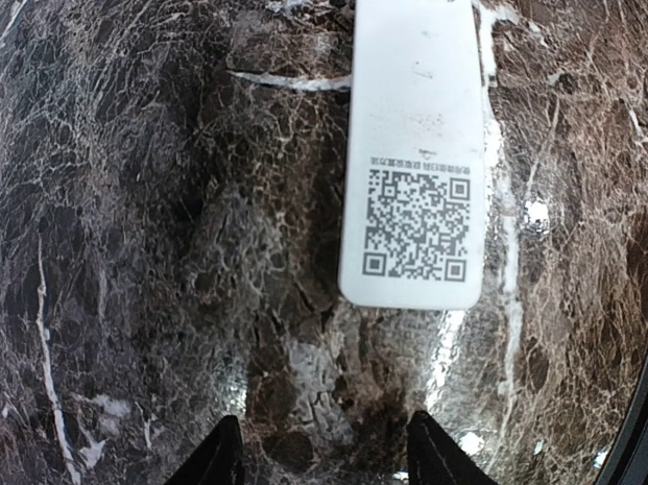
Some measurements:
camera-to-point at (294, 15) distance - 10.8 centimeters
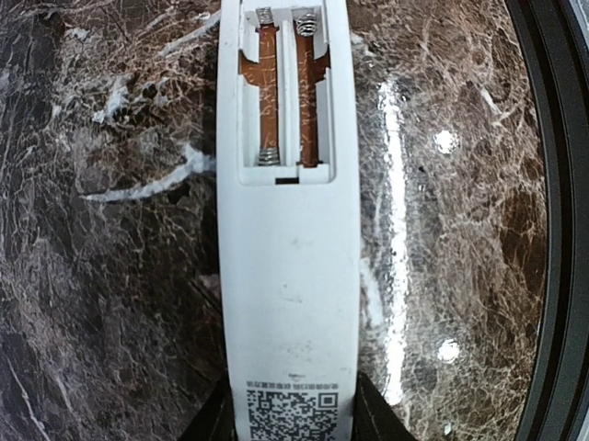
camera-to-point at (90, 406) distance - 10.0 centimeters
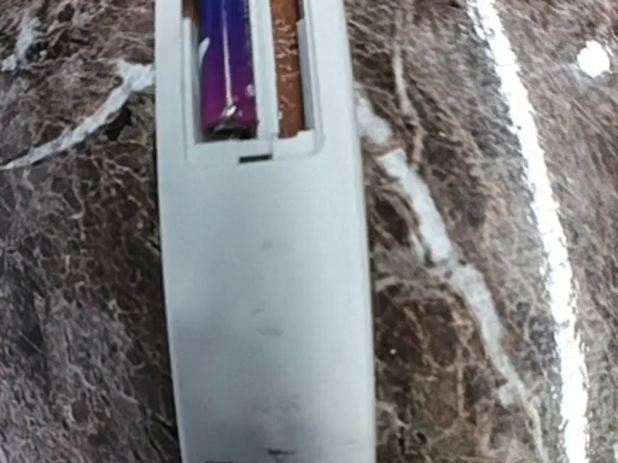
camera-to-point at (573, 58) distance - 9.0 centimeters
